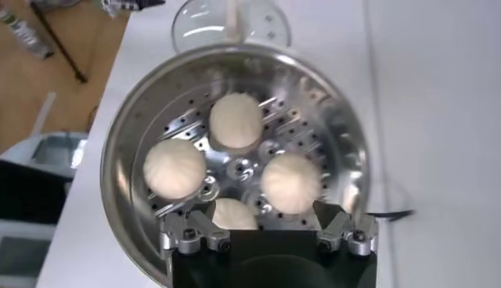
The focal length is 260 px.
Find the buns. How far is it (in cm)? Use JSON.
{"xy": [236, 121], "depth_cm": 33.6}
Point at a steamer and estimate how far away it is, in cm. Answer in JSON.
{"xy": [117, 157], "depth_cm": 29.4}
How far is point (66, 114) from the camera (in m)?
1.327
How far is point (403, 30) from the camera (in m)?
0.660
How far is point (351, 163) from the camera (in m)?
0.315
